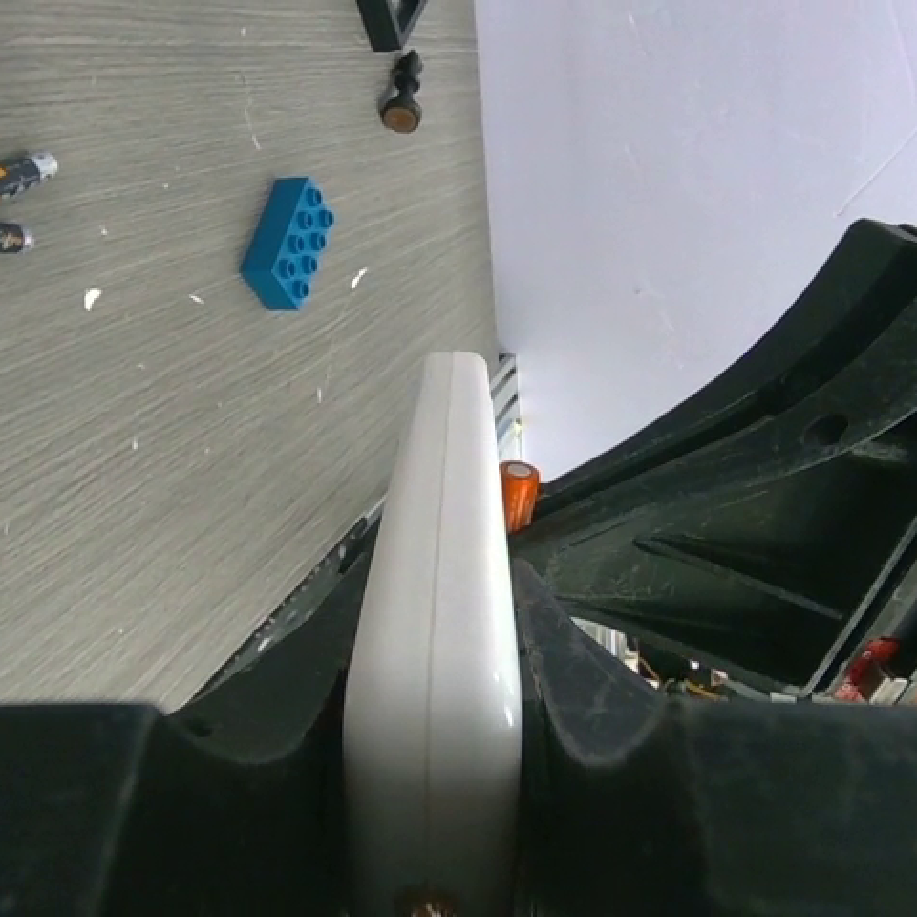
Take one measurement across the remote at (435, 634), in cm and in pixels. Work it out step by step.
Real size ≈ 1.6 cm
Endpoints: (356, 634), (516, 634)
Size in the image = 516 − 356 = 160 px
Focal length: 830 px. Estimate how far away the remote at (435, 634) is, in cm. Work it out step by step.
Depth = focal length × real size ÷ size in the image = 830 × 1.6 ÷ 160 = 8.3 cm
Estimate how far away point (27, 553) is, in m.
0.30
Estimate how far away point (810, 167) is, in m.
0.70
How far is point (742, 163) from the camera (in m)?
0.71
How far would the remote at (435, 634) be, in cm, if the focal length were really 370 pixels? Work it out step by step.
Depth = focal length × real size ÷ size in the image = 370 × 1.6 ÷ 160 = 3.7 cm
